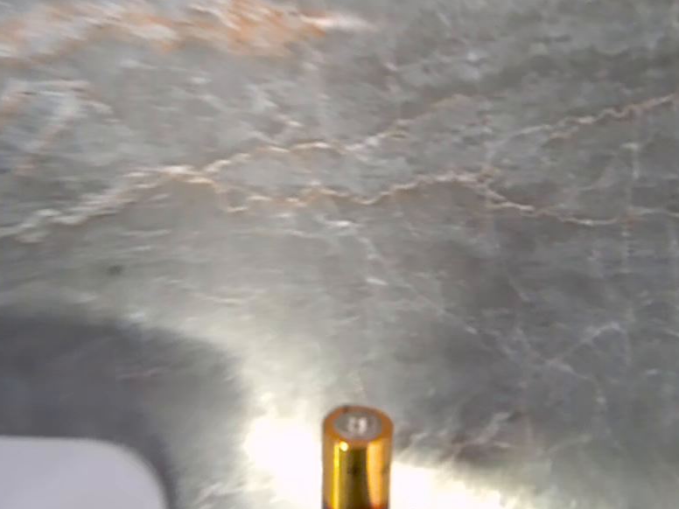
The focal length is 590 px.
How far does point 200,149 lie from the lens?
0.13m

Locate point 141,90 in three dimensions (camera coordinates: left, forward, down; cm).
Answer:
(4.3, 12.8, -3.3)

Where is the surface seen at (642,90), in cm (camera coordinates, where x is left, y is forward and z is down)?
(-5.7, 10.9, -2.9)

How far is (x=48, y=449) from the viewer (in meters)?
0.14

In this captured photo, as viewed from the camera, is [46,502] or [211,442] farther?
[211,442]

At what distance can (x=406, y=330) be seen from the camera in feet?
0.41

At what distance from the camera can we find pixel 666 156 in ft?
0.36

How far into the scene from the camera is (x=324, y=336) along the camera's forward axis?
128 mm

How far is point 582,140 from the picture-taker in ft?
0.37

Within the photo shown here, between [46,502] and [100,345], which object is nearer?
[46,502]

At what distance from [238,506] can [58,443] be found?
0.148ft

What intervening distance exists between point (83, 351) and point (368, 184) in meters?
0.08

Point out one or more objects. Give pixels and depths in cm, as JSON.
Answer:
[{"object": "black-and-copper battery", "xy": [357, 470], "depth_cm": 8.2}]

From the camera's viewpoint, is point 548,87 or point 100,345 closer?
point 548,87

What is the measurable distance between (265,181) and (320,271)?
2.1cm

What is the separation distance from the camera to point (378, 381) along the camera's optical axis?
0.13m

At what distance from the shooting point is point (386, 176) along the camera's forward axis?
0.12m
